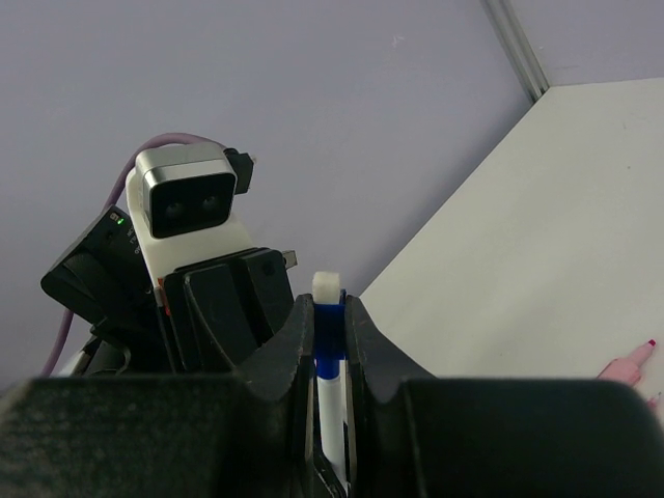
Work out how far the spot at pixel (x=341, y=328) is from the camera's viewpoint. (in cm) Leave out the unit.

13.8

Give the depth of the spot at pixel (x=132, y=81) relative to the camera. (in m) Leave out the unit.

0.555

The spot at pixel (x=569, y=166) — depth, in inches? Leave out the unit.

24.6

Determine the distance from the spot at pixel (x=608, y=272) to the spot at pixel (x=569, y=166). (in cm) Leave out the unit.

22.0

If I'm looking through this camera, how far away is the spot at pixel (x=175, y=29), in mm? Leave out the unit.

556

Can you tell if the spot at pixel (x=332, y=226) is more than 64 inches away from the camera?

No

